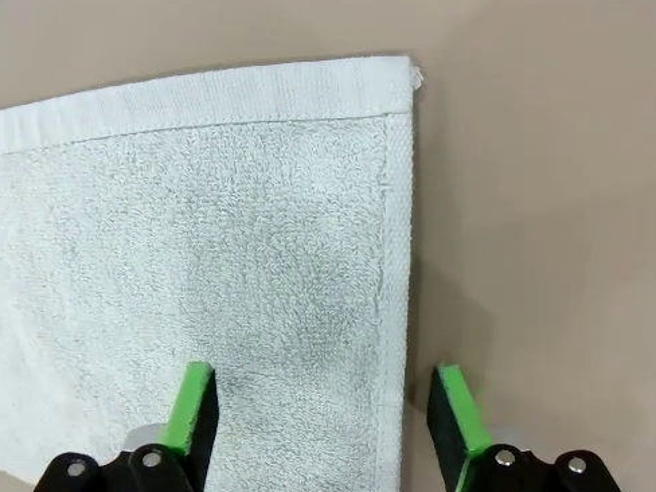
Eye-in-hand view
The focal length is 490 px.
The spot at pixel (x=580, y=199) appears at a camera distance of 125mm.
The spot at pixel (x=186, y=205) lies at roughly 151mm from the camera.
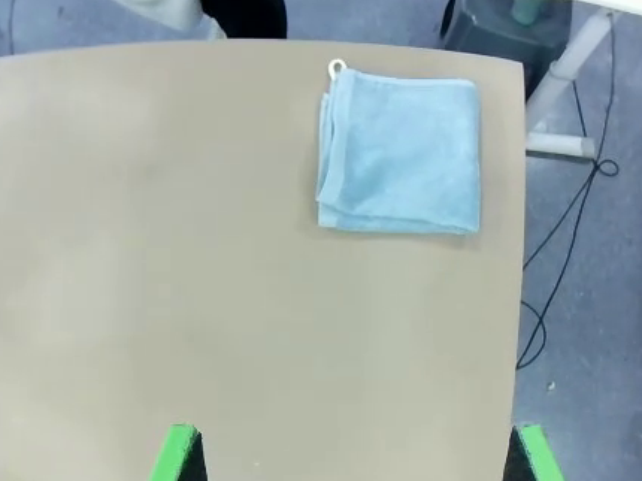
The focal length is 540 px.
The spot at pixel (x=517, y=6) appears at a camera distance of 1096mm.
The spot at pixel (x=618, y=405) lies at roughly 1352mm from the camera.
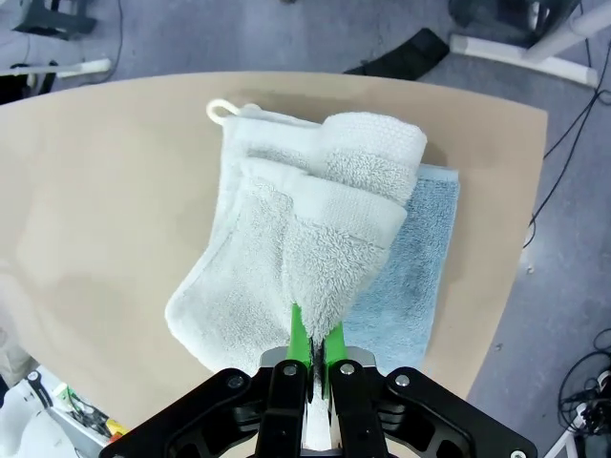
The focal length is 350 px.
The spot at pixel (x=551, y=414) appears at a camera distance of 1157mm.
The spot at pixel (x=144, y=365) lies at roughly 430mm from the camera.
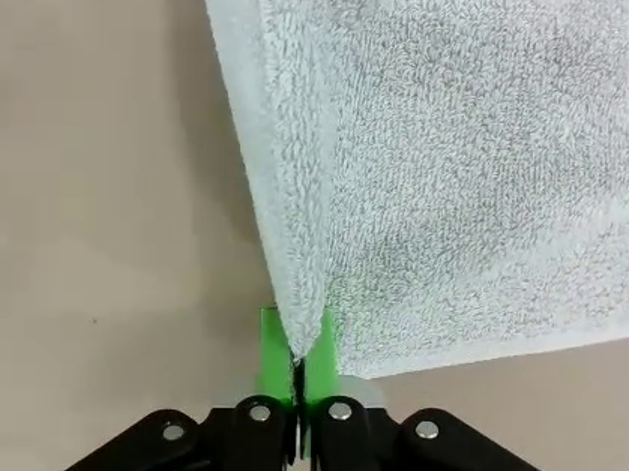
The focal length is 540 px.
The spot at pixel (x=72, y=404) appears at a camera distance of 179mm.
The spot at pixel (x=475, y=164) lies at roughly 132mm from the camera.
